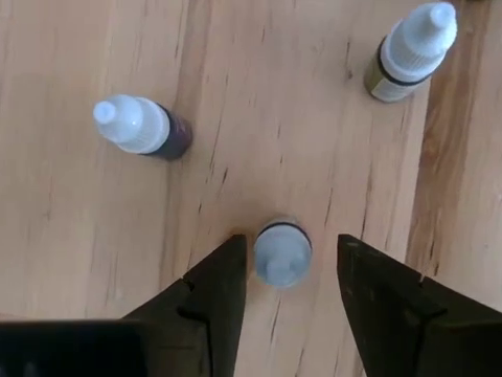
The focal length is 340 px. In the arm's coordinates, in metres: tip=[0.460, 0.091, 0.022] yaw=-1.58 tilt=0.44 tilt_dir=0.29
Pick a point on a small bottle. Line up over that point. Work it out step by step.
Small bottle: pixel (414, 47)
Spot straight below the gripper: (295, 246)
Error right in the image ≈ 0.032 m
Error up in the image ≈ 0.054 m
Image right, in the arm's axes = (cos(yaw), sin(yaw)) = (cos(-1.58), sin(-1.58)) = (-0.009, -1.000)
Image up, in the arm's axes = (-sin(yaw), cos(yaw)) = (1.000, -0.009)
Move = error right · image right + error up · image up = 0.032 · (-0.009, -1.000) + 0.054 · (1.000, -0.009) = (0.054, -0.032) m
Target = tip + move = (0.460, 0.091) + (0.054, -0.032) = (0.514, 0.059) m
Distance to move = √(0.054² + (-0.032)²) = 0.063 m
Lined up before the move (within 0.02 m)? 0.063 ≥ 0.02, so no
